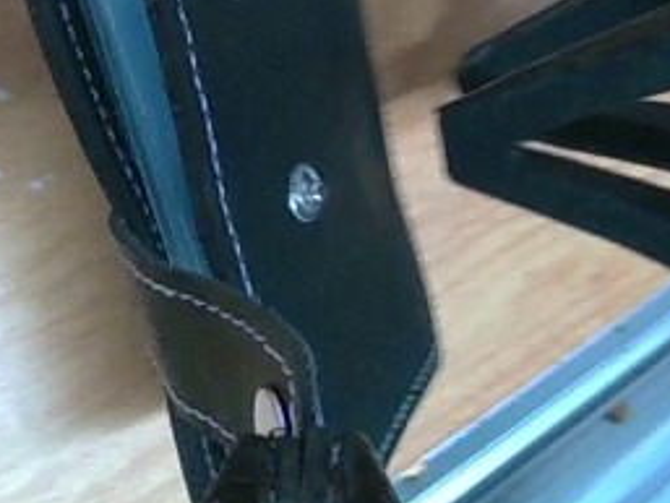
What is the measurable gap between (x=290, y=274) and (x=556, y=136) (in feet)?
0.24

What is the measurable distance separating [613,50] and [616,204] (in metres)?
0.03

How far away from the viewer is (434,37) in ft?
0.71

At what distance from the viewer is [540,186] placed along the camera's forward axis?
0.604 ft

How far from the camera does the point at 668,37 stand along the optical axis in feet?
0.51

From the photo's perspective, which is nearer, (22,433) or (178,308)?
(178,308)

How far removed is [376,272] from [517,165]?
3.2cm

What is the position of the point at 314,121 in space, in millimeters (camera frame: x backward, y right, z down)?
(-158, -3, -20)

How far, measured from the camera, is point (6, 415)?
0.18 meters

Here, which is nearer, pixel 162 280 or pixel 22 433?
pixel 162 280

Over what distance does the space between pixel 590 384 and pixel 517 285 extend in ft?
0.17

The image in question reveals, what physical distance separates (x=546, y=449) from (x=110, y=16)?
19.2 centimetres

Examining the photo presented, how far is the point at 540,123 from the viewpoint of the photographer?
17.7 centimetres

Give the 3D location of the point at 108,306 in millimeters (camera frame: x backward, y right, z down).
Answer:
(-185, -41, 10)

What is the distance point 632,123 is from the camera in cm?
20.1

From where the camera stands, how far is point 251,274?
5.70 inches

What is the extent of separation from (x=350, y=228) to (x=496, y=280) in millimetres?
81

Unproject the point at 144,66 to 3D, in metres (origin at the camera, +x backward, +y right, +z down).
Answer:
(-0.132, -0.025, -0.025)

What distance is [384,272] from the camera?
180 mm

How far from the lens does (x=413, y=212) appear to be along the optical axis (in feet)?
0.73
